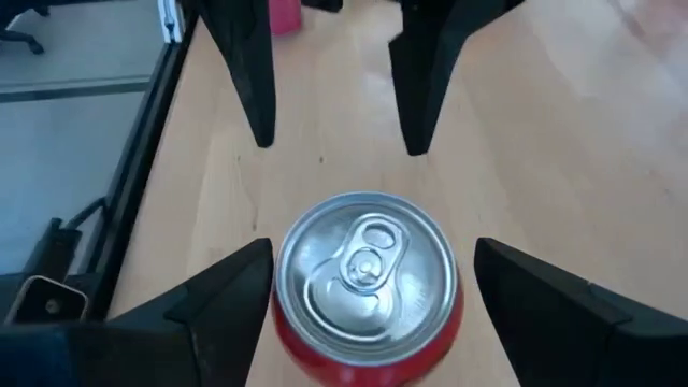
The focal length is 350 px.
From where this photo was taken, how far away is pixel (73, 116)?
1.553 m
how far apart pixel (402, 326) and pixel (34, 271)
0.213 m
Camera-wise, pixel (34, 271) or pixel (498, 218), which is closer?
pixel (34, 271)
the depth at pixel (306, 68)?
0.355 m
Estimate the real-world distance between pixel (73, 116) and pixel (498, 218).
1.894 m
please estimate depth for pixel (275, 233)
0.252 m
